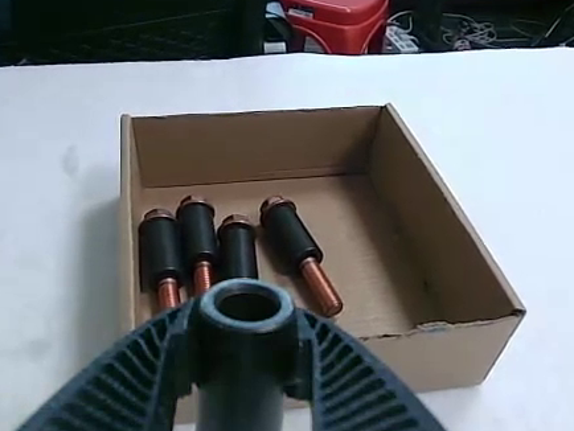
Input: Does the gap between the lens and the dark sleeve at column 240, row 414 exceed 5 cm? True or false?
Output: true
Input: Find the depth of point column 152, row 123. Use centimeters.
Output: 30.9 cm
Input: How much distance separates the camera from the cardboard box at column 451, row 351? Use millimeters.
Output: 238 mm
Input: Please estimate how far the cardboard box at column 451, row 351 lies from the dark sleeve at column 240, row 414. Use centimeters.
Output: 13.4 cm
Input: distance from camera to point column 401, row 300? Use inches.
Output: 11.5 in
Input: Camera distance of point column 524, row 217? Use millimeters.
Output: 354 mm
